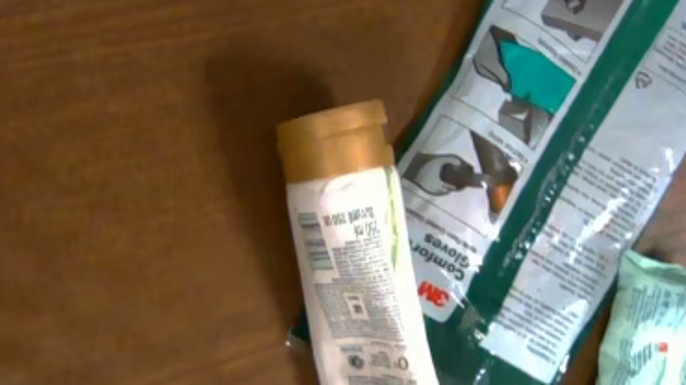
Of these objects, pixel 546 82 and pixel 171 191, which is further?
pixel 546 82

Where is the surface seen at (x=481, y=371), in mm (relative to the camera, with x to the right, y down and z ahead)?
(69, 90, 302)

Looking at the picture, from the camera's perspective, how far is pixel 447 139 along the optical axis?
0.948ft

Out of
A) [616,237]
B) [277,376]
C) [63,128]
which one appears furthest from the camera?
[616,237]

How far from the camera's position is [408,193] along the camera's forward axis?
0.290 metres

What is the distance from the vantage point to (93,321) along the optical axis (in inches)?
10.47

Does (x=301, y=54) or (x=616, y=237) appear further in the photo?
(x=616, y=237)

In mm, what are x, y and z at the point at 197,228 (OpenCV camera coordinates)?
(-68, 17, 276)

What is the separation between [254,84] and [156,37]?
48 mm

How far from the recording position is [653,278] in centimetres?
29.9

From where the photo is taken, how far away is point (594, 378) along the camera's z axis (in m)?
0.326

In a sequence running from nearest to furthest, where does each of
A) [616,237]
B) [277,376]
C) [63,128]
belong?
[63,128], [277,376], [616,237]

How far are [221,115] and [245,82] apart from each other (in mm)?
19

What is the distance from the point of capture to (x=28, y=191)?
0.259 metres

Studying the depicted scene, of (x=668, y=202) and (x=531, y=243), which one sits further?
(x=668, y=202)

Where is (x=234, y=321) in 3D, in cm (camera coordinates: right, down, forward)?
(-5.2, 6.2, 28.1)

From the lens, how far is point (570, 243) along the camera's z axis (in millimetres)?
308

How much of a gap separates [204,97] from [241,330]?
0.363 feet

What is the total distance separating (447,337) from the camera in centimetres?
29.8

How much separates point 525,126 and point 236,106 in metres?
0.137

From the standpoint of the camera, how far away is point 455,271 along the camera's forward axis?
292mm

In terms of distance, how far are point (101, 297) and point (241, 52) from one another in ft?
0.426

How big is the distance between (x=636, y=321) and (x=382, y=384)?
0.135 m
